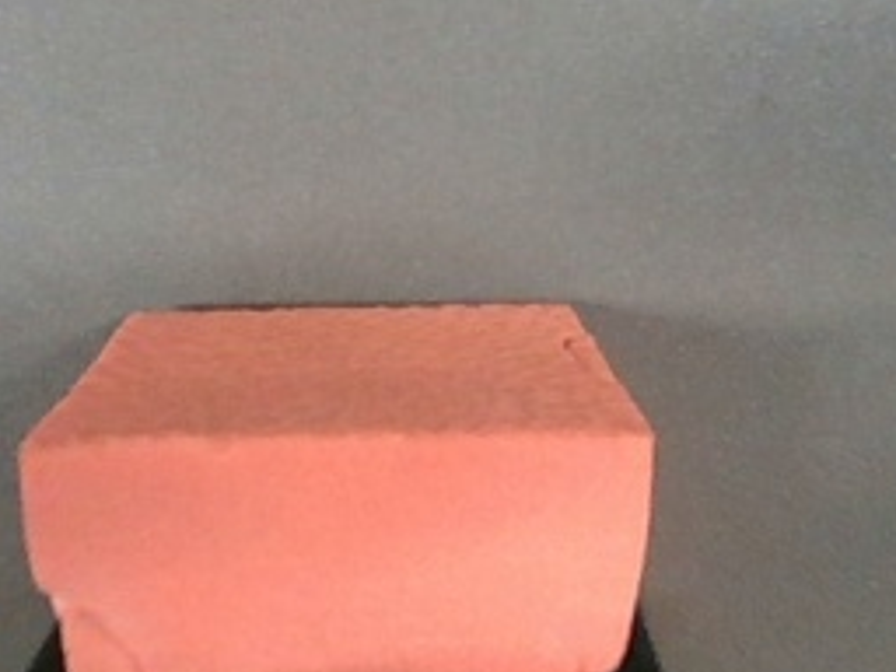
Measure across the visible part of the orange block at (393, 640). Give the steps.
Physical size ≈ 5.2 cm
Edges: (68, 640), (624, 640)
Apparent size = 624 − 68 = 556 px
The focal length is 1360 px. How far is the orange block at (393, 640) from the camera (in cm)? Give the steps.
Depth = focal length × physical size / apparent size = 1360 × 5.2 / 556 = 12.7 cm
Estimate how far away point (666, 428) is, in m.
0.18
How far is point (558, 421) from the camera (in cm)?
13.1
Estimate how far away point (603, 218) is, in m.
0.18
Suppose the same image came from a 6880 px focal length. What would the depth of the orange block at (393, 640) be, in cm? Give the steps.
Depth = focal length × physical size / apparent size = 6880 × 5.2 / 556 = 64.3 cm
